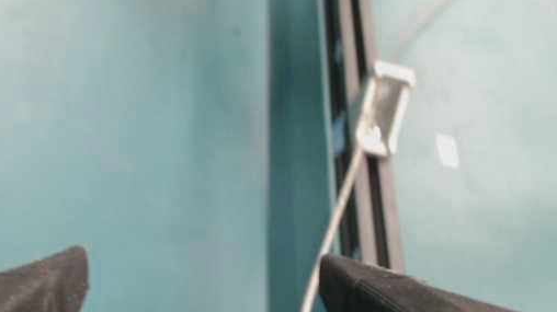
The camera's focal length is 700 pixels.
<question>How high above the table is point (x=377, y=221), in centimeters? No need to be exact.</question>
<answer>3</answer>
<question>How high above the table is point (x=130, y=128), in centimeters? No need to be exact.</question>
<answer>0</answer>
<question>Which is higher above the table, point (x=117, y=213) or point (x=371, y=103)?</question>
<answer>point (x=371, y=103)</answer>
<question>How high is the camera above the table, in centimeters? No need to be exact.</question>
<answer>25</answer>
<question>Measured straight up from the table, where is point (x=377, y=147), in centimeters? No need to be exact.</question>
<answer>4</answer>
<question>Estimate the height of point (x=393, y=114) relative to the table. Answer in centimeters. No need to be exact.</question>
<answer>5</answer>
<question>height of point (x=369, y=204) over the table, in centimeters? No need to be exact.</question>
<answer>4</answer>
